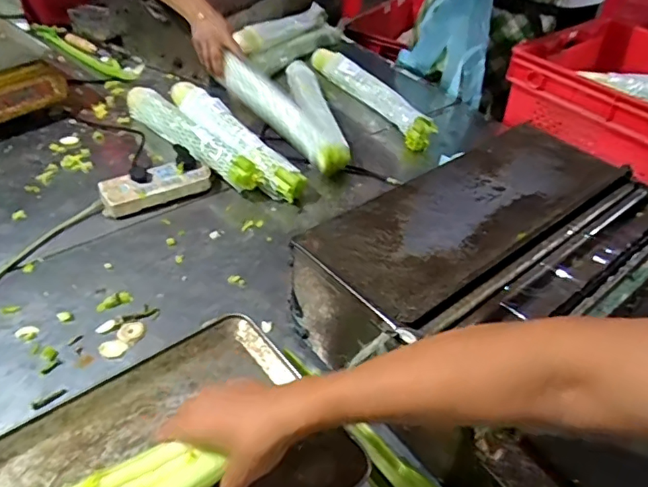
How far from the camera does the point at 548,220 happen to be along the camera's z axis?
65.1 centimetres

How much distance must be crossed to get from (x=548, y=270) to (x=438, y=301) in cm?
16.2

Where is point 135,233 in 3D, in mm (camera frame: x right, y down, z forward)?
(-299, -16, 825)

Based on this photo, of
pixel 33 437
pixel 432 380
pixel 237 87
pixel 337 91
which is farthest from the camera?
pixel 337 91

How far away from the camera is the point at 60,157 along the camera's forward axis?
0.951 m

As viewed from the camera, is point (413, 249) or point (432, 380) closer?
point (432, 380)

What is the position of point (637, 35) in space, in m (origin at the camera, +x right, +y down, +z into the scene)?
(0.727, -0.481, 1.207)

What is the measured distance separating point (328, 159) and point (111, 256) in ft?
1.282

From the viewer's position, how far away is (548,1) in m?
1.164

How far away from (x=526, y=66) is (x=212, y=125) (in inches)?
25.17

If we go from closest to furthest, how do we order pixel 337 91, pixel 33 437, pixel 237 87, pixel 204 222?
pixel 33 437
pixel 204 222
pixel 237 87
pixel 337 91

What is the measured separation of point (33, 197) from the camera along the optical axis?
87.0 cm

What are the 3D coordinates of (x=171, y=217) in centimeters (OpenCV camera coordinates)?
(-25.0, -4.3, 85.6)

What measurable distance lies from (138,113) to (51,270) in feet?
1.264

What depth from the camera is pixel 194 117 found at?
1022 mm

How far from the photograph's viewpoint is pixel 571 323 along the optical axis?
344mm

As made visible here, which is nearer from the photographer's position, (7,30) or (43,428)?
(43,428)

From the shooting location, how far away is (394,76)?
1.324 metres

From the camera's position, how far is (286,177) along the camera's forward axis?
0.888 m

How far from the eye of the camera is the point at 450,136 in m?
1.168

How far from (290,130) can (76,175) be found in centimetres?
38.8

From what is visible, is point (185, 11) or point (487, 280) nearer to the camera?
point (487, 280)

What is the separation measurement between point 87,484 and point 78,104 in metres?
0.921
